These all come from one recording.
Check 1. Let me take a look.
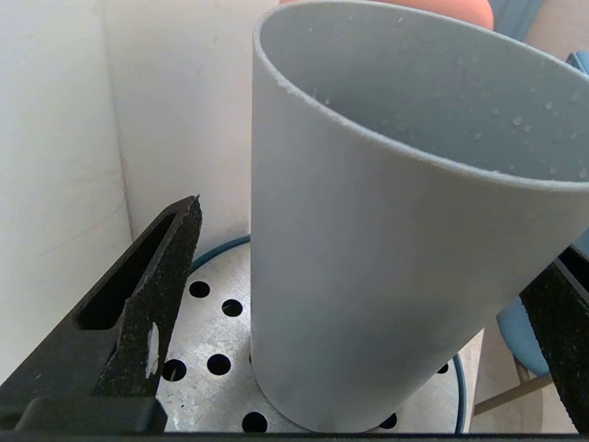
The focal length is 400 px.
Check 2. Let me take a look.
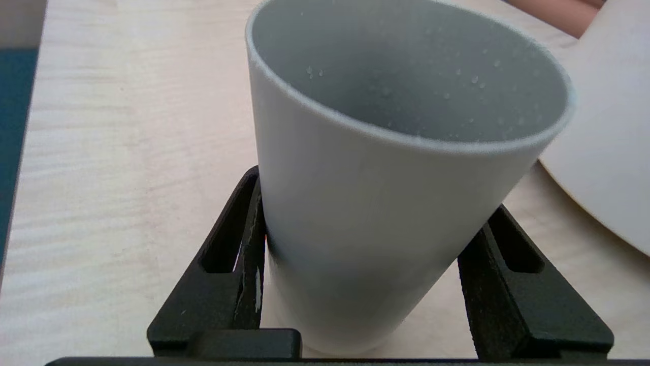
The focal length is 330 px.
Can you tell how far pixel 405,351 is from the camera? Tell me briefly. That's 0.131 metres.
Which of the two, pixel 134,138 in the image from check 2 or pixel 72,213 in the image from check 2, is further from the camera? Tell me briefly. Pixel 134,138 in the image from check 2 is the farther one.
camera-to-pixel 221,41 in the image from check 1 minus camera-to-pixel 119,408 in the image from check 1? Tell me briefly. by 0.064 metres
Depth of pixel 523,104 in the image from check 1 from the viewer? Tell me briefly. 0.098 metres, roughly.
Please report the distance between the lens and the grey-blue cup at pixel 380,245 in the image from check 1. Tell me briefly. That's 0.066 metres.
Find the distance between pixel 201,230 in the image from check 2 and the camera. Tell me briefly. I'd say 0.148 metres.
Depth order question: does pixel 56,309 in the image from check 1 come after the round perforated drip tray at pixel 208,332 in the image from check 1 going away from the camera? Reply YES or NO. NO
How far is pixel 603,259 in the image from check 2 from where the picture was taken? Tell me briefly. Roughly 0.174 metres from the viewpoint.
